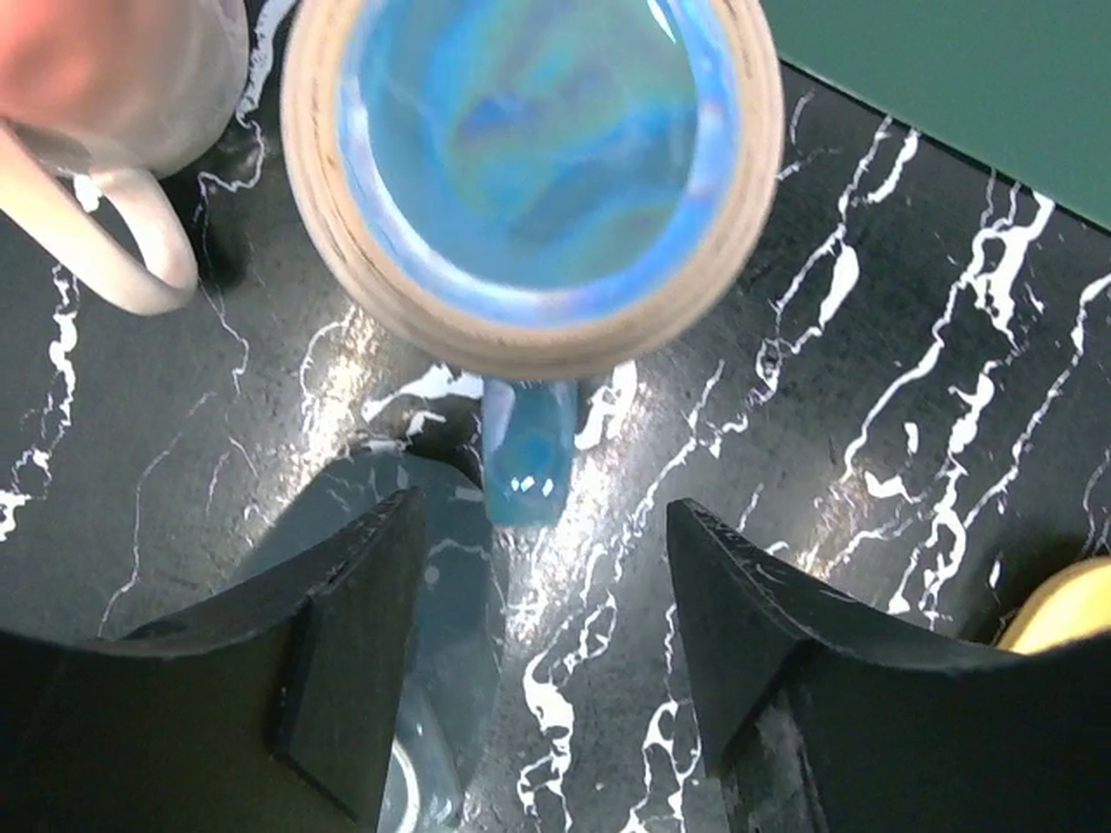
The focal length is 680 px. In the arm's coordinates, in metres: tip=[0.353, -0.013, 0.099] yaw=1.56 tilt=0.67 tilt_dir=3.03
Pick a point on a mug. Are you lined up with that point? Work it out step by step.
Mug: pixel (533, 181)
Spot straight below the gripper: (549, 510)
Offset right in the picture ≈ -0.005 m
Offset up in the picture ≈ 0.065 m
Picture right, in the arm's axes = (cos(yaw), sin(yaw)) = (cos(1.56), sin(1.56)) = (0.011, 1.000)
Picture up, in the arm's axes = (-sin(yaw), cos(yaw)) = (-1.000, 0.011)
Move = offset right · picture right + offset up · picture up = -0.005 · (0.011, 1.000) + 0.065 · (-1.000, 0.011) = (-0.065, -0.004) m
Goal = tip + move = (0.353, -0.013) + (-0.065, -0.004) = (0.288, -0.017) m
Distance to move = √((-0.065)² + (-0.004)²) = 0.065 m
Lined up (within 0.02 m)? 0.065 ≥ 0.02, so no
